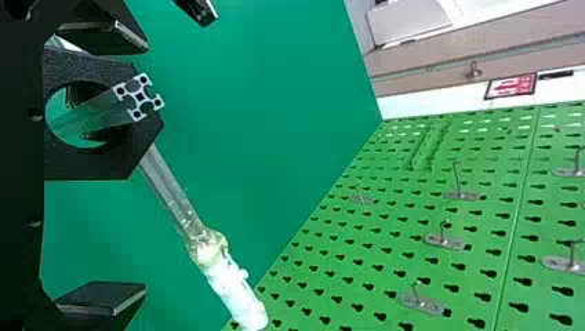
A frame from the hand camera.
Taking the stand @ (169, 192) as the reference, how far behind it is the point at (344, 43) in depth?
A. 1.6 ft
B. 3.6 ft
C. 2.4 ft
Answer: C
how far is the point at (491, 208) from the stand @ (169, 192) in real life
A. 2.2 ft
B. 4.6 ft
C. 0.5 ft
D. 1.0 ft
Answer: A
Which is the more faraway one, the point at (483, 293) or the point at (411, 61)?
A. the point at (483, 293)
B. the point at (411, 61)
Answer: B
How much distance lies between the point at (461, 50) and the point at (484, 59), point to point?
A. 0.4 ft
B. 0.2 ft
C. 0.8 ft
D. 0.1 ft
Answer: C
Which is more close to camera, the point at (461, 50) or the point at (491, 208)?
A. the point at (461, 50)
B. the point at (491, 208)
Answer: B
